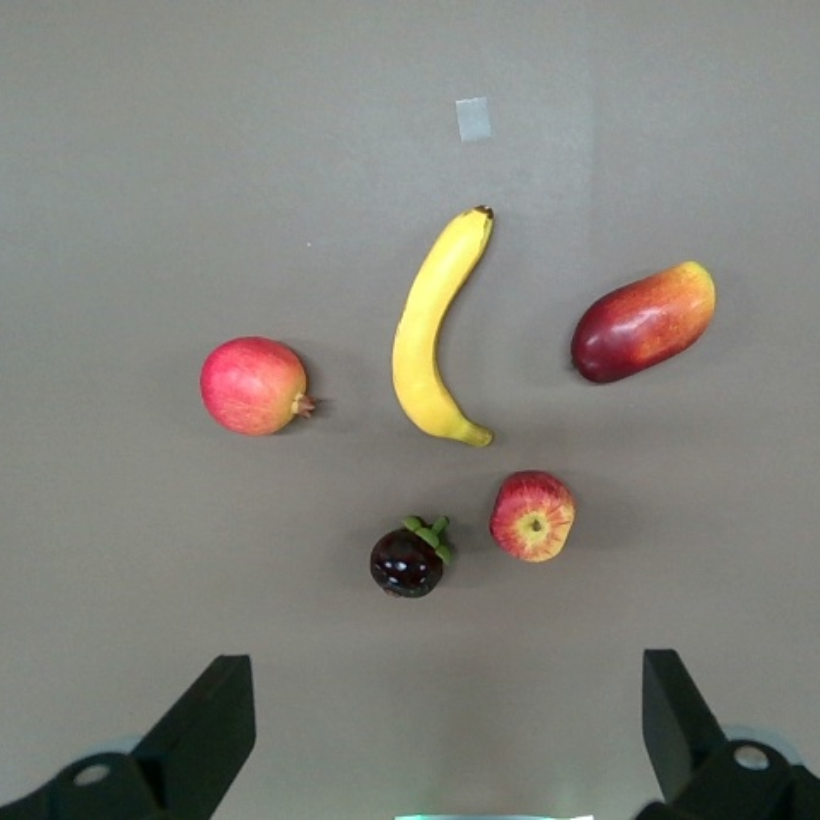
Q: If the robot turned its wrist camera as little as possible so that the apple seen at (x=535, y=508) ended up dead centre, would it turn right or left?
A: right
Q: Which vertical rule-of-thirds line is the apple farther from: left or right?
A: left
